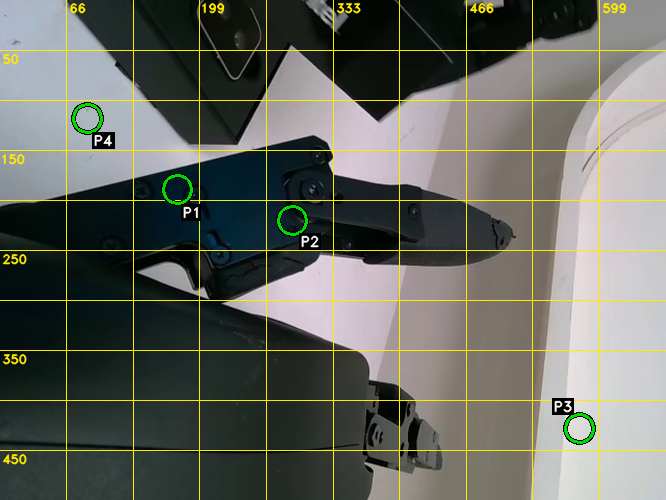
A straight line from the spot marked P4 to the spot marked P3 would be 30 inches long.
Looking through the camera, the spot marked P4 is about 7 inches away.
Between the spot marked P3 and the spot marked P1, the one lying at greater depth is the spot marked P3.
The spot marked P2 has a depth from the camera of 3 inches.
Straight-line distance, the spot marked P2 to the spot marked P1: 1 inch.
